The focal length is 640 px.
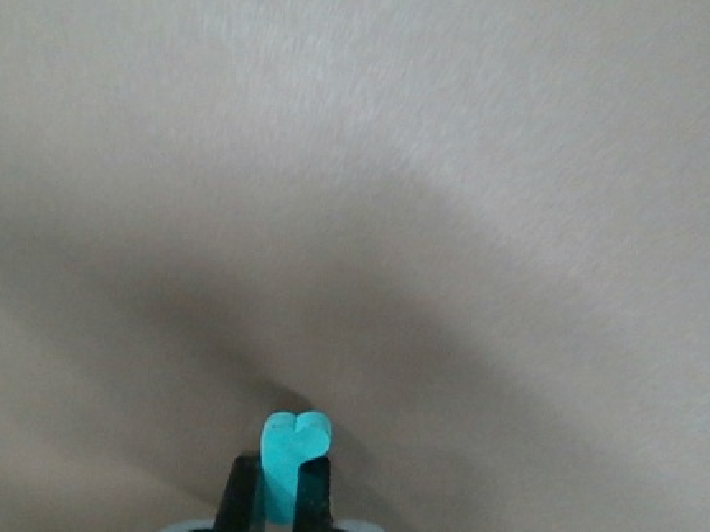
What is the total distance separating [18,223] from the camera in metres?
0.151

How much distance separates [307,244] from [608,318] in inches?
3.03

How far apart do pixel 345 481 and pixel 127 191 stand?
0.091 m

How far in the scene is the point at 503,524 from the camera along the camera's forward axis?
0.553ft

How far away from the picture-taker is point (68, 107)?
0.147 m

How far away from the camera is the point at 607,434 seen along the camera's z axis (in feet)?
0.545

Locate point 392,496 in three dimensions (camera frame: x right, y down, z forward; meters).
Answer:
(0.010, 0.059, 0.166)

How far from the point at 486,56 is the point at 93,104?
9.4 centimetres

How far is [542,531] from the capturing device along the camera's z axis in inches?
6.67

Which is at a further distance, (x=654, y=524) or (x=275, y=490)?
(x=654, y=524)

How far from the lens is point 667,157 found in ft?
0.513

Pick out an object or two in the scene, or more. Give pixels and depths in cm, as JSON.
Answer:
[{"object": "small teal letter", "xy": [295, 443], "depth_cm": 15.0}]

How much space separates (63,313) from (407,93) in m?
0.100

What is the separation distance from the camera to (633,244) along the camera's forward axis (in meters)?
0.159

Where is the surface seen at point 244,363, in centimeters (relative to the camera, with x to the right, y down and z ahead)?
(-2.8, 2.4, 15.9)

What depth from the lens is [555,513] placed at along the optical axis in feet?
0.554
